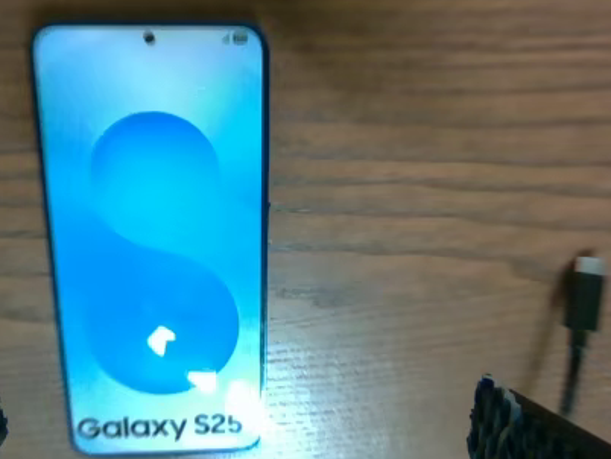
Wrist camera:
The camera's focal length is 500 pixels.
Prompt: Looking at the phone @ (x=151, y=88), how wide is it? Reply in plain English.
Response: To fit around the phone @ (x=151, y=88), the fingers should spread 7.2 centimetres.

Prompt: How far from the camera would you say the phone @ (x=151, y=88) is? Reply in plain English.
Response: Measured from the camera, the phone @ (x=151, y=88) is 15.6 centimetres away.

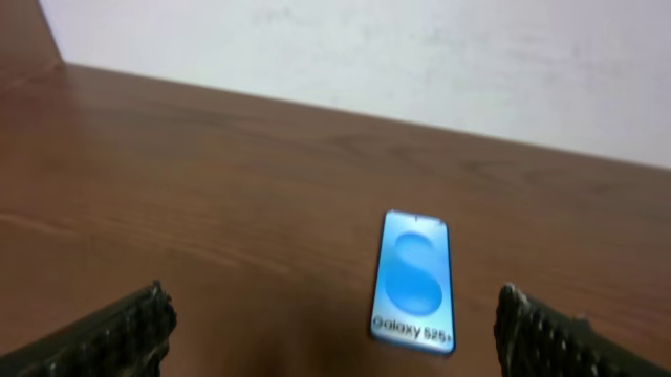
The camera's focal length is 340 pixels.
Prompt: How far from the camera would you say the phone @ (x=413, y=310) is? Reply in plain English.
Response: Measured from the camera, the phone @ (x=413, y=310) is 30.9 centimetres away.

